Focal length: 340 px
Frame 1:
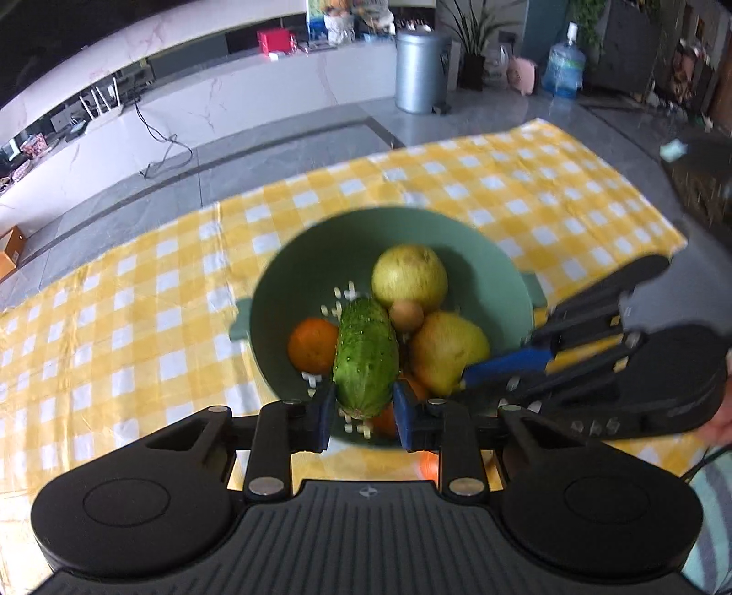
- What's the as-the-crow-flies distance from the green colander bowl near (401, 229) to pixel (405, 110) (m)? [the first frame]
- 1.404 m
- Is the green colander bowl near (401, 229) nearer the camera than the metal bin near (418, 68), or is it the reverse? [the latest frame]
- the green colander bowl
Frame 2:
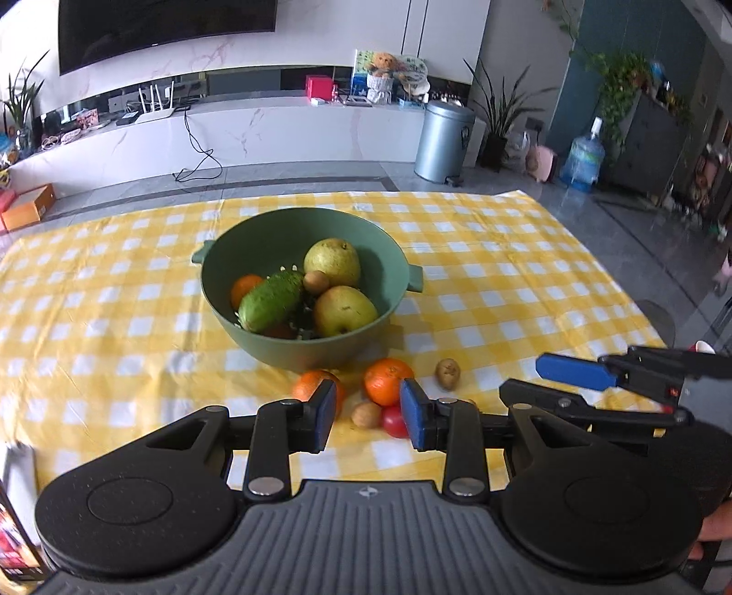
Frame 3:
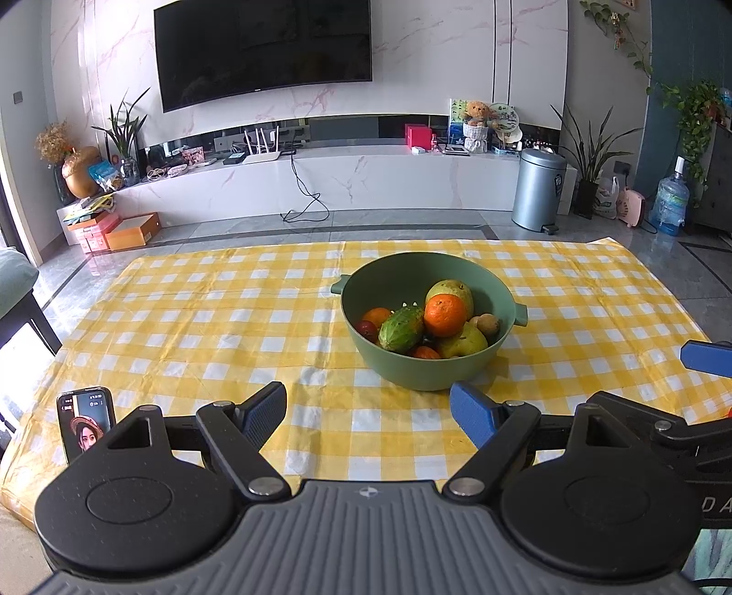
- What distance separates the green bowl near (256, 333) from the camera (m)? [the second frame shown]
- 0.240 m
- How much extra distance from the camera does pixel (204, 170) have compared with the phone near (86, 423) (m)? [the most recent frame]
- 1.379 m
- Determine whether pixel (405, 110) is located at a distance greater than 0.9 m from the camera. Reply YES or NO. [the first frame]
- YES
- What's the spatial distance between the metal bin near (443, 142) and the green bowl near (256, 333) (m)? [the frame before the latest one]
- 1.507 m
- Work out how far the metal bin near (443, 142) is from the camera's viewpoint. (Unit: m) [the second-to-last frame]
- 1.449 m
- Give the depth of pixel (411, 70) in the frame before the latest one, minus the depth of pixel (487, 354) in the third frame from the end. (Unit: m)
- 1.285 m
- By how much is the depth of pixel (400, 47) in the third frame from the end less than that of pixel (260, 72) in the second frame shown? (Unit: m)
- 0.242 m
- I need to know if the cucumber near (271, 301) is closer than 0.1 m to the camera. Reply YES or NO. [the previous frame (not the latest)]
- NO
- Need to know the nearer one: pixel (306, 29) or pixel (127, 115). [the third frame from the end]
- pixel (127, 115)
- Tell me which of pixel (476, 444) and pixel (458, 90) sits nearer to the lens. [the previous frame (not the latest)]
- pixel (476, 444)
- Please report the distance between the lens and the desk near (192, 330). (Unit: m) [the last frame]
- 0.447 m
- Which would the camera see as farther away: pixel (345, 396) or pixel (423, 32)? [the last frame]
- pixel (423, 32)
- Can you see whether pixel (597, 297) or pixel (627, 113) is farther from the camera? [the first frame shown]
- pixel (627, 113)
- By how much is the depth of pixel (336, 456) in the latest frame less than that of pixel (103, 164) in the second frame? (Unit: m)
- 0.910 m
